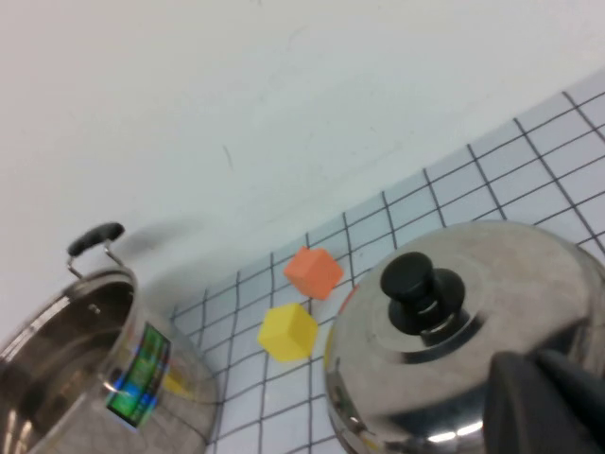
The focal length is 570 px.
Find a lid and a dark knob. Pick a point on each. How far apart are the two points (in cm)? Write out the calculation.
Lid: pixel (469, 292), depth ≈ 37.9 cm
Dark knob: pixel (425, 293), depth ≈ 37.2 cm
Offset in the image plane ≈ 3.0 cm
Depth offset = 37.9 − 37.2 = 0.7 cm
Distance = √(offset in the image plane² + depth offset²) = √(3.0² + 0.7²) = 3.1 cm
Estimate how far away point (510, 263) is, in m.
0.386
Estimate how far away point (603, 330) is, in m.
0.341
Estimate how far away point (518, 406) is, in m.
0.093
